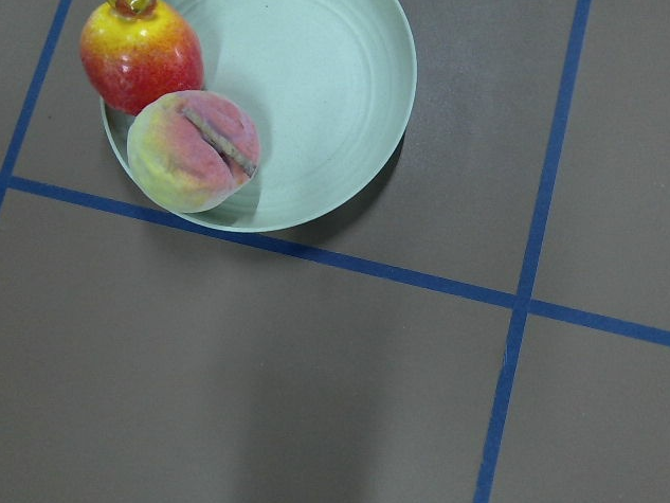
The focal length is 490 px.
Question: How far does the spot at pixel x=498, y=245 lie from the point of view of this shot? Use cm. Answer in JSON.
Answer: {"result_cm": 35.4}

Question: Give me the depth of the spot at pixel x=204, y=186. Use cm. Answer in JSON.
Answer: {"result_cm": 30.6}

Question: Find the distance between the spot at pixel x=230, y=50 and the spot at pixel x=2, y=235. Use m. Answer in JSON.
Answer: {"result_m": 0.228}

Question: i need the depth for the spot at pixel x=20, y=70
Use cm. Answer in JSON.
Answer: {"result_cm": 39.5}

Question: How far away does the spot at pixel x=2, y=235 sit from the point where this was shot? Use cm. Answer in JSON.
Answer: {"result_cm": 37.9}

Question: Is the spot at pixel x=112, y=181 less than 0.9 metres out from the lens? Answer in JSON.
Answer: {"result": true}

